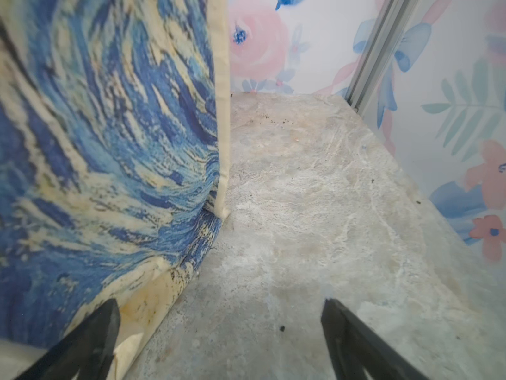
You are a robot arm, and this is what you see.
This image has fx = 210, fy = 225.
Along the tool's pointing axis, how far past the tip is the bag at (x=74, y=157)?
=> About 0.4 in
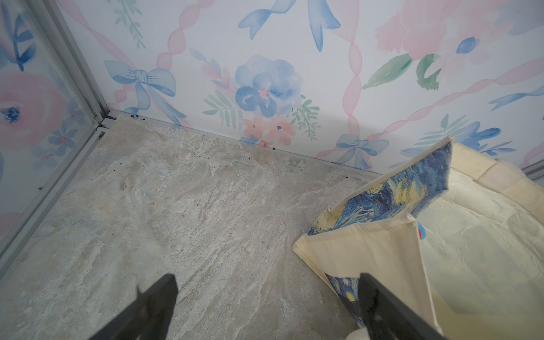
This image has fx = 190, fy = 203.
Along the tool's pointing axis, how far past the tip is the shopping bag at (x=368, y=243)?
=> About 4.0 in
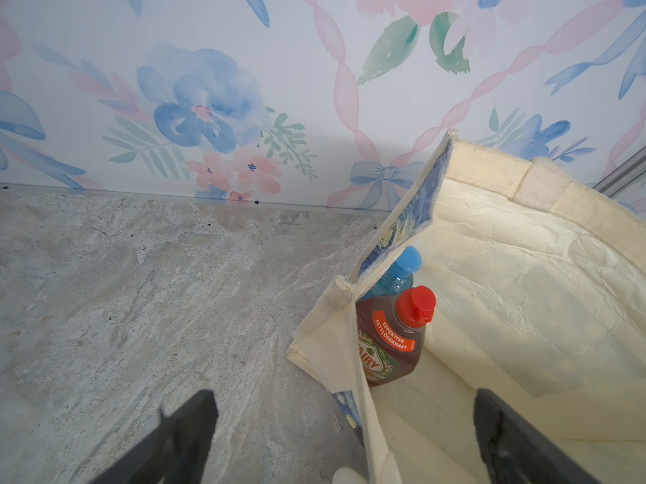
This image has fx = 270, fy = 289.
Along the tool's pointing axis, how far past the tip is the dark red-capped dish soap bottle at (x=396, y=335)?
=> About 4.7 in
